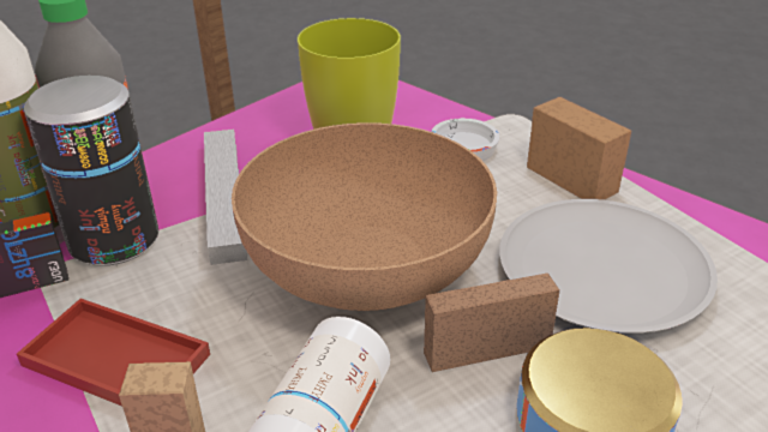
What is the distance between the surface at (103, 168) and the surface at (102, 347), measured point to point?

117 mm

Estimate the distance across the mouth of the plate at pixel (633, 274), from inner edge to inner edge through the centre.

138 mm

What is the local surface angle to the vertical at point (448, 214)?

47°

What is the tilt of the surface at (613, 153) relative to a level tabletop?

90°

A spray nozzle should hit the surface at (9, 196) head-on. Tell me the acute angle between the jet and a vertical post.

90°

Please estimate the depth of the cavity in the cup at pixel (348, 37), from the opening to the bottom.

103 mm

